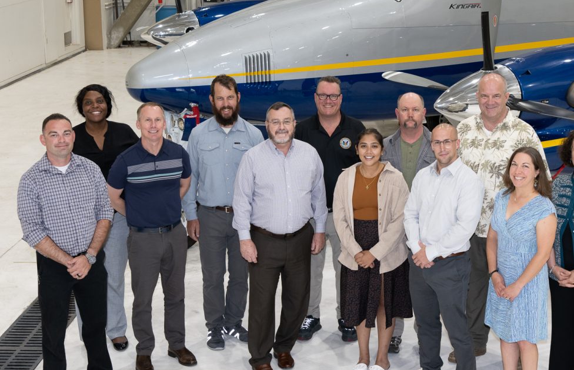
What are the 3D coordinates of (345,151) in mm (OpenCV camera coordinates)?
(420, -240, 5948)

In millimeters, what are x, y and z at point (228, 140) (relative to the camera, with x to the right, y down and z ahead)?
(-408, -313, 5846)

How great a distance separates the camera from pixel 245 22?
9157 millimetres

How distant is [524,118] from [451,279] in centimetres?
260

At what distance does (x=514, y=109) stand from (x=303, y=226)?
2.53 m

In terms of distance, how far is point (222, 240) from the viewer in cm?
594

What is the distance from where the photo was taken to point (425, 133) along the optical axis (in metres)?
5.67

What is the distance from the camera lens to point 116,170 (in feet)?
18.0

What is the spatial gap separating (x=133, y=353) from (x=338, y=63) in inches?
170

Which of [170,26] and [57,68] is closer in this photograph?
[170,26]

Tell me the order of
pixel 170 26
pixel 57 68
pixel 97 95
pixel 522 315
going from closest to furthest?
pixel 522 315
pixel 97 95
pixel 170 26
pixel 57 68

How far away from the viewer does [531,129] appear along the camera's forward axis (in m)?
5.37

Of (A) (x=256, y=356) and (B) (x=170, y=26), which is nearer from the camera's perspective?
(A) (x=256, y=356)

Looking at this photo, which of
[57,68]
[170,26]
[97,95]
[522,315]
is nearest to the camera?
[522,315]

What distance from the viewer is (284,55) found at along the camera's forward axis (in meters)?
8.96

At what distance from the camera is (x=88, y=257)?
5.02 m

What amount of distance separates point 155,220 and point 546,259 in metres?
2.49

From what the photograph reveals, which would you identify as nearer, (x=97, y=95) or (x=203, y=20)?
(x=97, y=95)

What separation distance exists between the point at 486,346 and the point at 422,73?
4.37 meters

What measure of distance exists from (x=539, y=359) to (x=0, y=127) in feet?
31.6

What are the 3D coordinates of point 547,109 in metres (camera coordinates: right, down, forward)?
(2.21, -0.64, 6.93)

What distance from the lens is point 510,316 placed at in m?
4.96

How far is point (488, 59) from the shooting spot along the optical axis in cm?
788
